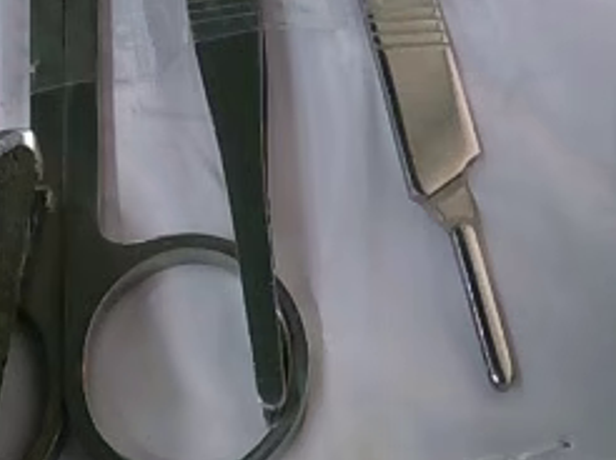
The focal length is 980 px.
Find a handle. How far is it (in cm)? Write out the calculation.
Pixel: (469, 248)
Edges: (463, 227), (507, 389)
Apparent size = sqrt((507 - 463)^2 + (389 - 227)^2) = 168 px
Real size: about 1.7 cm
Distance from the camera = focal length * real size / apparent size = 980 * 1.7 / 168 = 9.9 cm
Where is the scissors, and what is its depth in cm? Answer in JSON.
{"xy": [78, 273], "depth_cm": 9.9}
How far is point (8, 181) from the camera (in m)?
0.091
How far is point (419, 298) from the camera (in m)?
0.098
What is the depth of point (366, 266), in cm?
10.0
